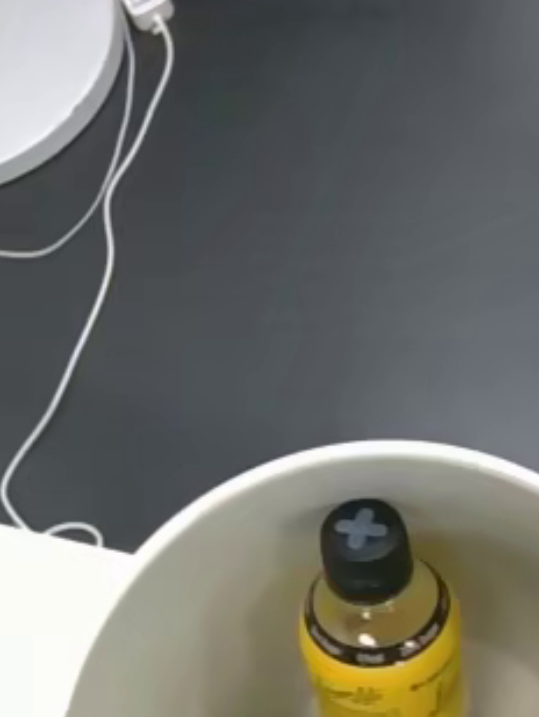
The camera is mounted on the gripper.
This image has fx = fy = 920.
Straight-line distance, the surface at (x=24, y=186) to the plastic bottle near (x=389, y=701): 4.8 feet.
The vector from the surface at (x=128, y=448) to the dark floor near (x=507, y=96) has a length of 2.7 feet.
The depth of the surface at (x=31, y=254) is 5.2 feet.
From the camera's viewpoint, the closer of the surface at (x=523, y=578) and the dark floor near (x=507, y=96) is the surface at (x=523, y=578).
